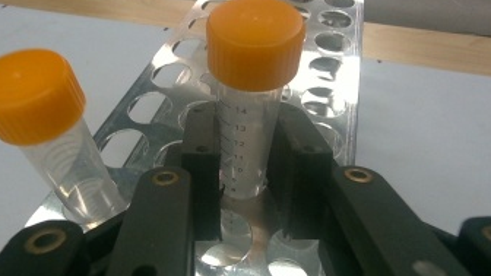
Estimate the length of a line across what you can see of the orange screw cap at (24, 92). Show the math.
True span ~ 2.1 cm
Edge pixels: (6, 55), (48, 139)
Apparent span = sqrt((48 - 6)**2 + (139 - 55)**2) = 94 px
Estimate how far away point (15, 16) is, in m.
0.342
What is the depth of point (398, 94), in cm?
25.1
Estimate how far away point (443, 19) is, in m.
1.600
